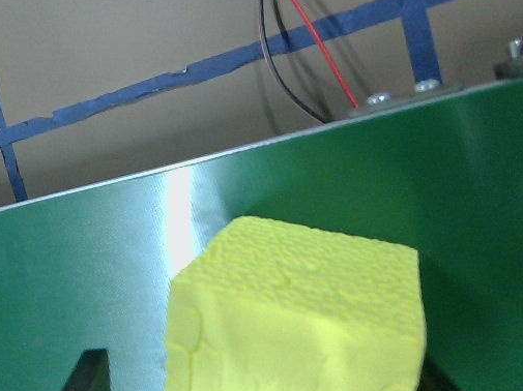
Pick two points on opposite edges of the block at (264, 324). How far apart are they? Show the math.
Actual size ≈ 6.0 cm
Opposite edges: (167, 324), (425, 324)
Size in the image = 425 − 167 = 258 px
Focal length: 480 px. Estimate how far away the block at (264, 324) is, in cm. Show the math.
Depth = focal length × actual size ÷ size in the image = 480 × 6.0 ÷ 258 = 11.2 cm
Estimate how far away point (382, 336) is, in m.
0.101
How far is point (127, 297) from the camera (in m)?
0.193
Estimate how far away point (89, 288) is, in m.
0.199
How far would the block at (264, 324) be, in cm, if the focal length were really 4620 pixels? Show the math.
Depth = focal length × actual size ÷ size in the image = 4620 × 6.0 ÷ 258 = 107.4 cm
